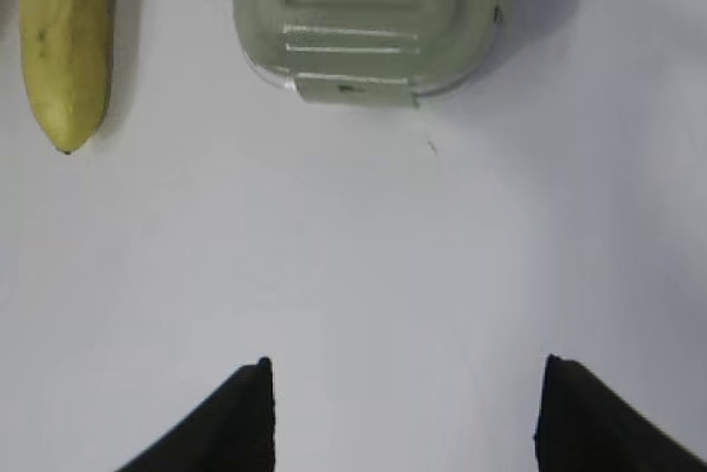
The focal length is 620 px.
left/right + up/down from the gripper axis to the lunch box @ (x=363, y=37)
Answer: 1.2 cm left, 5.7 cm up
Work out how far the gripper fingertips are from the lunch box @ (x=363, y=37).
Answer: 15.2 cm
